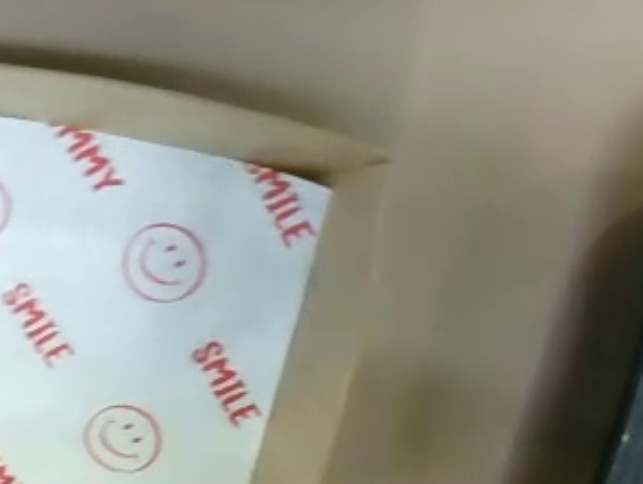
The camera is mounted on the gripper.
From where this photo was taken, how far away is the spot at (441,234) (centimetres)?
17.9 cm
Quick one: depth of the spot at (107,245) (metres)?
0.168 m
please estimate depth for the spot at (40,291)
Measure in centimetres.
16.8 cm
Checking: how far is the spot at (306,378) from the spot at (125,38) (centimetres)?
8.4 cm
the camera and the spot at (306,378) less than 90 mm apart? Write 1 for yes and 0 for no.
0
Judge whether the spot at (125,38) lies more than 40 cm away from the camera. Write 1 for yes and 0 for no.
0
